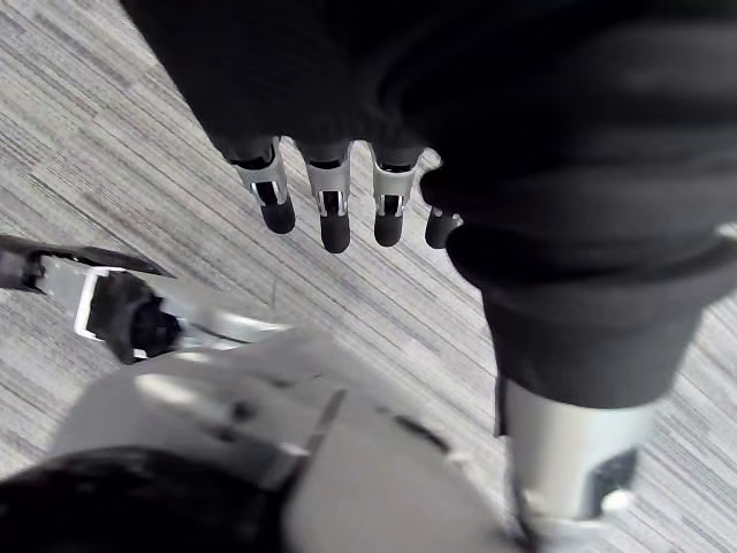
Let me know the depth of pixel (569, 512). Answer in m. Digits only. 0.08
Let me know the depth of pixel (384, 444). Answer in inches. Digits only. 5
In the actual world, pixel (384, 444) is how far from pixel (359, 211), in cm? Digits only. 50
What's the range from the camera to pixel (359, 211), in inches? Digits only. 23
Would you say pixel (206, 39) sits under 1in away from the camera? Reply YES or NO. NO.
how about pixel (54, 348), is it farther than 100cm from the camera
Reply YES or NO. NO.
